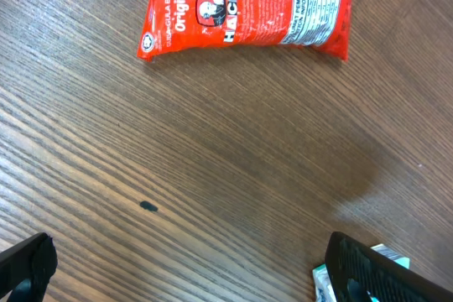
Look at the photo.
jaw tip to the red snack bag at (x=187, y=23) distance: 11.1 centimetres
